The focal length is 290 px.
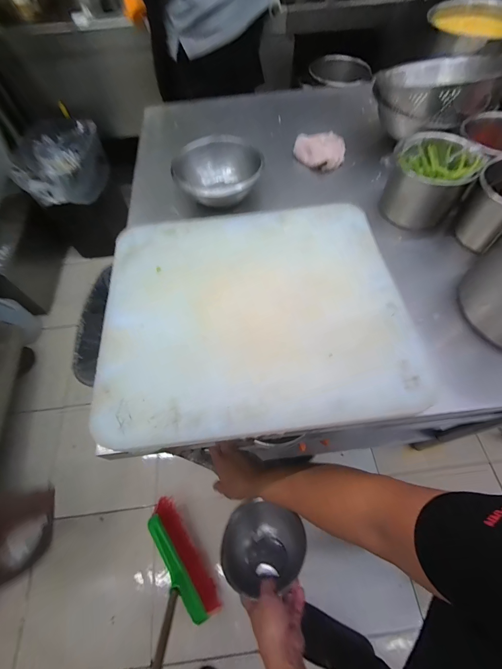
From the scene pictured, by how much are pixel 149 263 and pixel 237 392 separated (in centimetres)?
23.4

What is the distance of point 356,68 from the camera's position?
121.7 centimetres

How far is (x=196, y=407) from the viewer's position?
0.33 meters

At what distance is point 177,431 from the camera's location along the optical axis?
1.042ft

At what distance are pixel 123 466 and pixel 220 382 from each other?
0.94 metres

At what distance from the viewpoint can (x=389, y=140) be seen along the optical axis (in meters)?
0.56

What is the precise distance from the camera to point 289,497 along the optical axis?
0.39 meters

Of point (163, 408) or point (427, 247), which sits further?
point (427, 247)

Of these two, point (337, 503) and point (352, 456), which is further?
point (352, 456)

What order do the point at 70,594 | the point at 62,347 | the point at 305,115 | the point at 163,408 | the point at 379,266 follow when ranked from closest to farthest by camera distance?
the point at 163,408, the point at 379,266, the point at 305,115, the point at 70,594, the point at 62,347

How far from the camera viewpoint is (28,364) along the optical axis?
3.862ft

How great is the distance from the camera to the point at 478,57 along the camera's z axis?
0.53m

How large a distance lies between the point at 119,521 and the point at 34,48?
1.82 m

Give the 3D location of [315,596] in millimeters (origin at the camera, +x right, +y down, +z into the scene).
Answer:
(214, 865, 961)

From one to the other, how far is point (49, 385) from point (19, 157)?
0.94 metres

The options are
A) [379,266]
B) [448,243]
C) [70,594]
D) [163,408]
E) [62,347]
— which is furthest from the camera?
[62,347]

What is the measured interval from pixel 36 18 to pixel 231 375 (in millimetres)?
1659

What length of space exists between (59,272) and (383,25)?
5.776ft

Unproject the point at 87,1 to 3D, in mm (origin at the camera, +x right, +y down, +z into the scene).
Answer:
(-759, -1546, 1350)

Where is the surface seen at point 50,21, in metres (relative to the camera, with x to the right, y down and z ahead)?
(-0.779, -1.212, 1.130)

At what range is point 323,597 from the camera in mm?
966

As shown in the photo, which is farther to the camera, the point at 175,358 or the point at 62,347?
the point at 62,347

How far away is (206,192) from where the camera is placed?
17.73 inches
